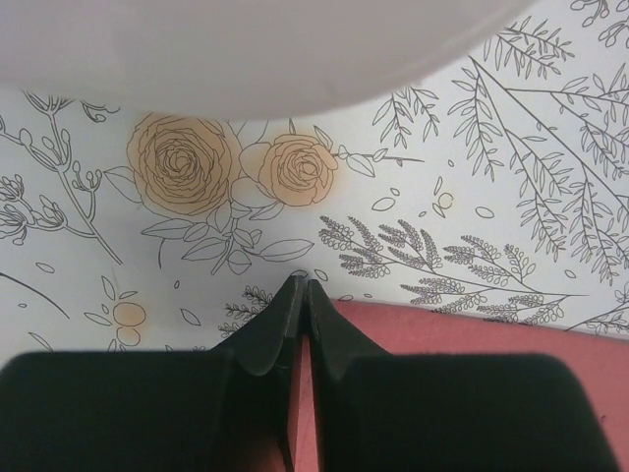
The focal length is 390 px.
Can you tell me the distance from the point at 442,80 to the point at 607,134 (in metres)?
0.066

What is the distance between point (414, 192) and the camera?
143 millimetres

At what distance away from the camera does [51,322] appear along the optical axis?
0.152 metres

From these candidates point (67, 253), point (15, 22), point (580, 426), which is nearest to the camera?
point (580, 426)

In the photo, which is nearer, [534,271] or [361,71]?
[361,71]

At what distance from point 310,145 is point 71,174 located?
8.6 centimetres

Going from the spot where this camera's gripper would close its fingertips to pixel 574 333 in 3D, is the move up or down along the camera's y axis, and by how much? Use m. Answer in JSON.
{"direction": "down", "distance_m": 0.022}

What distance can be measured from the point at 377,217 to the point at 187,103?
79mm

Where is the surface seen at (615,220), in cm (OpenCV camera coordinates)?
(12.1, -0.7, 15.0)

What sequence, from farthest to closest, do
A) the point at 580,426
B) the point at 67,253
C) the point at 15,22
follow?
the point at 67,253 > the point at 15,22 > the point at 580,426

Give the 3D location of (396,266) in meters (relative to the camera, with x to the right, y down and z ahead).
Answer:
(0.035, 0.011, 0.151)

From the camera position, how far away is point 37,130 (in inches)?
5.17

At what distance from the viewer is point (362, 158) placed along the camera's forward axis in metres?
0.139

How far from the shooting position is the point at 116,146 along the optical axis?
134 mm

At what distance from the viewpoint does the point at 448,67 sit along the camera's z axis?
5.15 inches

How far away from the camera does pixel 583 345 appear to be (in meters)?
0.165

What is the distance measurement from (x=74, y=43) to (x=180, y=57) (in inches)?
1.33

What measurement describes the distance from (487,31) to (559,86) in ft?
0.107

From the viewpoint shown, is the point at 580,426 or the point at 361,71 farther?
the point at 361,71

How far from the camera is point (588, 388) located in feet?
0.564

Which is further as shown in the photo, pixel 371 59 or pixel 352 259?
pixel 352 259

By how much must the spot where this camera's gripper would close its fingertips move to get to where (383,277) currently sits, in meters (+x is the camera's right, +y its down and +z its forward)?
(0.032, -0.003, 0.003)

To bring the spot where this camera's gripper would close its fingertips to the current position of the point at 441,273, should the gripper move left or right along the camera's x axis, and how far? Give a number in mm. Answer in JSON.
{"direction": "right", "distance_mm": 55}

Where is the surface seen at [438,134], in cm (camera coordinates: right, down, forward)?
(4.7, -3.8, 13.7)

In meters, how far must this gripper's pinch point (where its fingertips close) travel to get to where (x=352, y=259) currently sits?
0.022

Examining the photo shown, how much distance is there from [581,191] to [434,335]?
79 mm

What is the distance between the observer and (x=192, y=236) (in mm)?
145
